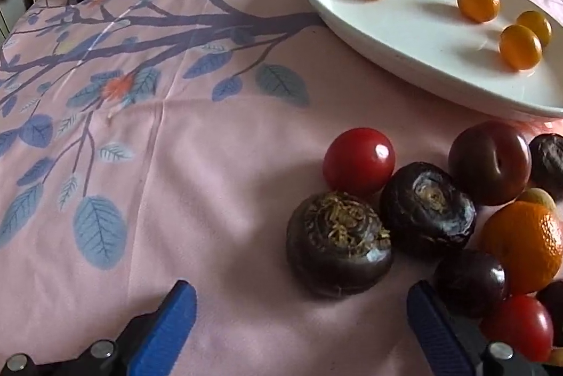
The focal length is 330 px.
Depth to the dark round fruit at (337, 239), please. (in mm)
110 millimetres
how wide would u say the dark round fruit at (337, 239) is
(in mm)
37 millimetres
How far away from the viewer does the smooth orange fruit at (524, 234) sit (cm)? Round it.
10 centimetres
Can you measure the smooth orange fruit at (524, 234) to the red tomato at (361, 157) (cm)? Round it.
7 centimetres
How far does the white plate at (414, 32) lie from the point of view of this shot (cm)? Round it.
22 centimetres
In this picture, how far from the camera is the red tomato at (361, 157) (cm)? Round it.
13 centimetres
